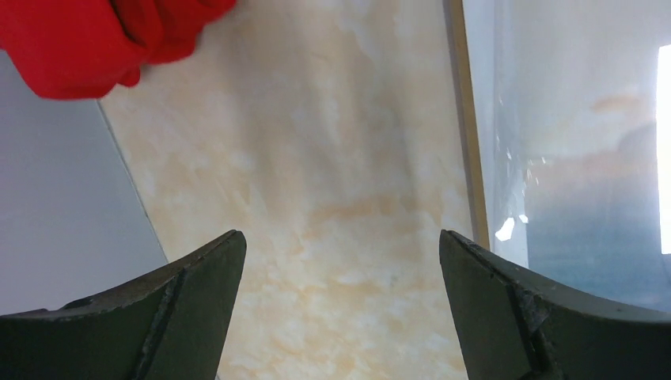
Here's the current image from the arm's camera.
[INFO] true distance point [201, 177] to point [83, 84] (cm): 8
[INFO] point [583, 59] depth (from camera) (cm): 14
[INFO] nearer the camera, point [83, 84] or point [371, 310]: point [83, 84]
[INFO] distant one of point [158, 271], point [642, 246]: point [642, 246]
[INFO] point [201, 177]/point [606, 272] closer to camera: point [606, 272]
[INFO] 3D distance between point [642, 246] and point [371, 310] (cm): 14
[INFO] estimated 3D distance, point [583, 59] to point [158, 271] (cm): 17
